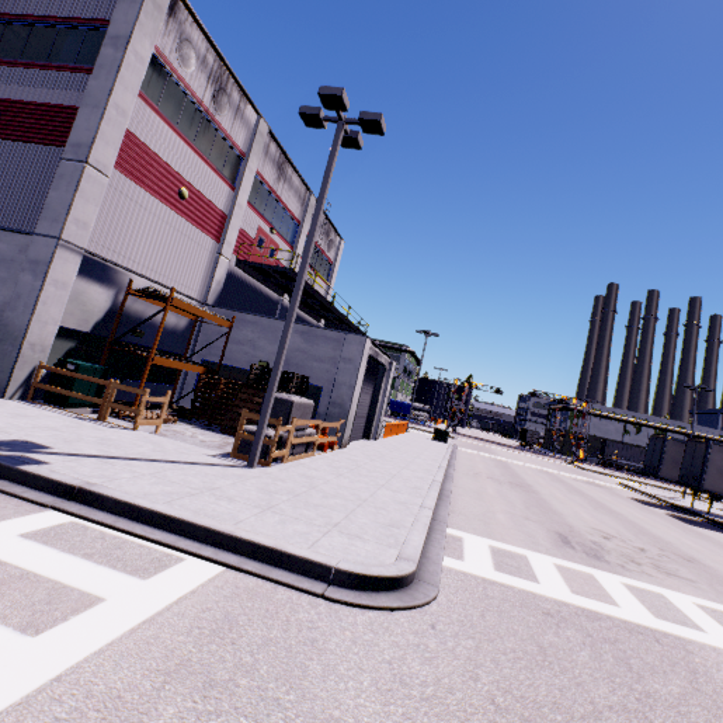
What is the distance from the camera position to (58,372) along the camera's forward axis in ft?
45.8

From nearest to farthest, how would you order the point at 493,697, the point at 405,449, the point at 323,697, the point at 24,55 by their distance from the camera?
the point at 323,697 < the point at 493,697 < the point at 24,55 < the point at 405,449

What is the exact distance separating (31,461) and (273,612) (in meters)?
5.58

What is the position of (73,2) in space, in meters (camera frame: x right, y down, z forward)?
(-9.94, -12.49, 15.25)

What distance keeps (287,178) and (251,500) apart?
22.7 meters

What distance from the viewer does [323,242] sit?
34.5m

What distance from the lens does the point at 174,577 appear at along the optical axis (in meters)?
5.75

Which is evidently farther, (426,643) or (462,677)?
(426,643)

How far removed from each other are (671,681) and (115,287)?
17963mm

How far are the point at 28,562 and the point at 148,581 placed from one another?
51.0 inches

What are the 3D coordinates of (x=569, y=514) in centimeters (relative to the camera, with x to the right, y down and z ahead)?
(803, 583, 1735)

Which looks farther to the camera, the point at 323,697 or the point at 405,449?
the point at 405,449

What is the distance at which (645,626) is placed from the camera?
24.5 feet

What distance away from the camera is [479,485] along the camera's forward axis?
785 inches

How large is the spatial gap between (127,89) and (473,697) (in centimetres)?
1813

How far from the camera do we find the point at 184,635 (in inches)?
183

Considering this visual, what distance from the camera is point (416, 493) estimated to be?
43.2 ft

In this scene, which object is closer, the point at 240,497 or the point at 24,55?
the point at 240,497

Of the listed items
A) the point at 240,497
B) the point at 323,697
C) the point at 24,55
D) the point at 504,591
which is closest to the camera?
the point at 323,697

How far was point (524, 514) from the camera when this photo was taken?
49.9 ft

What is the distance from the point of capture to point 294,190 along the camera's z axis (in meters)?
27.9

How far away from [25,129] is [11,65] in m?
2.80

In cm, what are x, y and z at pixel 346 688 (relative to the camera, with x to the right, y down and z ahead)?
(-13, 298, 435)
